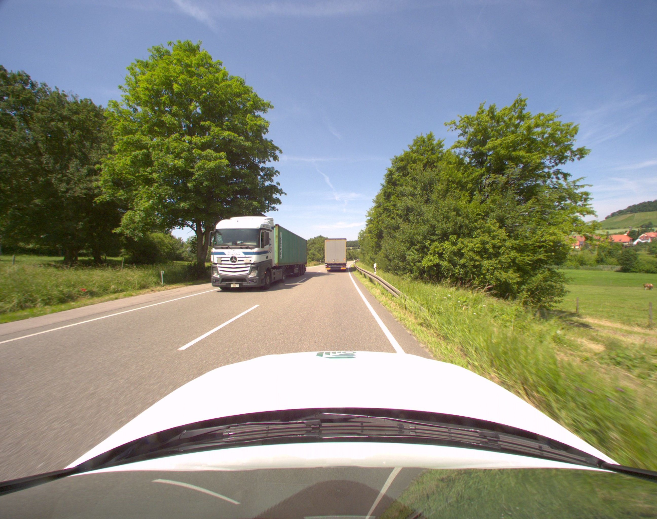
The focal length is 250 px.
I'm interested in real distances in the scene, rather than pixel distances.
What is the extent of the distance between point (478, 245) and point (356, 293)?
5.59m

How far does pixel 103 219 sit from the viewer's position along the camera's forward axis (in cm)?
2216

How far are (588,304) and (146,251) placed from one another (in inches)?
2055

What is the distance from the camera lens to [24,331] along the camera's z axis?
555 centimetres

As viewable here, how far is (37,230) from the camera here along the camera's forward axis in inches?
715

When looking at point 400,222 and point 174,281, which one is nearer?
point 400,222

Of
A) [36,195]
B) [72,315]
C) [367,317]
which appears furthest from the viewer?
[36,195]

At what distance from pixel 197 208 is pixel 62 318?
1370 centimetres

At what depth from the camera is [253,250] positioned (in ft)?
42.0

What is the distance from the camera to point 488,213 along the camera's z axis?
39.2ft

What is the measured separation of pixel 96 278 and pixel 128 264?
2622 cm

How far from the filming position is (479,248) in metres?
10.6

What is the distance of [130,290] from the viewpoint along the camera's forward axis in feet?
49.0

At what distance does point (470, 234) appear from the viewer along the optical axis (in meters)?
11.9

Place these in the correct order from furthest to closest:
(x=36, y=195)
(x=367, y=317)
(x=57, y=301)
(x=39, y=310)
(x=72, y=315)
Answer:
(x=36, y=195)
(x=57, y=301)
(x=39, y=310)
(x=72, y=315)
(x=367, y=317)

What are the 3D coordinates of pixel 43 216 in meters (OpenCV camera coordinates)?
(-22.40, -3.15, 18.99)

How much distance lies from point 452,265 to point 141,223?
18440mm

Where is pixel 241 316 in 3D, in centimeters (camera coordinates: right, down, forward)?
(-250, 159, 673)

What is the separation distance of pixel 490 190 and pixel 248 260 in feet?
43.3

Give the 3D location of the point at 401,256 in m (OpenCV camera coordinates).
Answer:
(4.01, -0.10, 14.46)

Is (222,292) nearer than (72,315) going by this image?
No

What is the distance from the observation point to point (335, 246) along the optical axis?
91.5 feet
